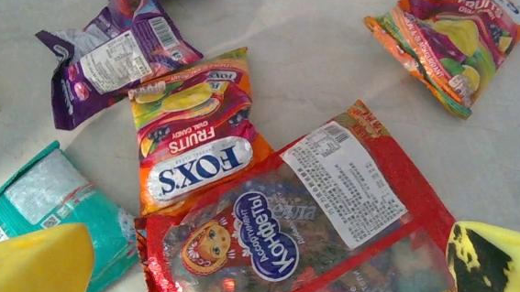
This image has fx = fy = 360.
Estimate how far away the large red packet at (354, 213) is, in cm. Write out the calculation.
True size ≈ 20.4 cm
Edge pixels: (188, 213), (448, 213)
Size in pixels = 448 - 188 = 260 px
Distance = focal length * true size / size in pixels = 360 * 20.4 / 260 = 28.2 cm
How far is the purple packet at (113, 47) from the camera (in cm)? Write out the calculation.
True size ≈ 13.6 cm
Edge pixels: (51, 82), (169, 18)
Size in pixels = sqrt((169 - 51)^2 + (82 - 18)^2) = 134 px
Distance = focal length * true size / size in pixels = 360 * 13.6 / 134 = 36.5 cm
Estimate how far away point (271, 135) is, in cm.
35.5
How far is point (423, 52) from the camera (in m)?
0.320
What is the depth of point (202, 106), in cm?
33.2
